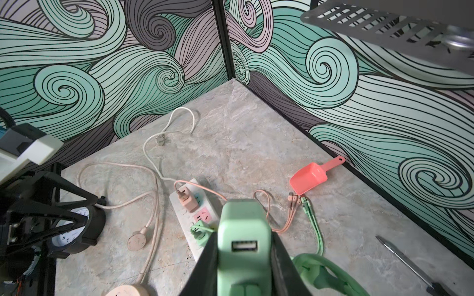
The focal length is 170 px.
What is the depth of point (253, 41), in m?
0.55
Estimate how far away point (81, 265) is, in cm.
38.7
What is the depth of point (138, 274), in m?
0.36
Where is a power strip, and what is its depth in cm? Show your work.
Position in the image: (205, 214)
Endpoints: (181, 227), (216, 212)
Span in pixels = √((216 - 181)² + (227 - 212)²) = 38 px
True span ≈ 8.3 cm
Depth = focal length × true span / span in pixels = 170 × 8.3 / 38 = 37.1 cm
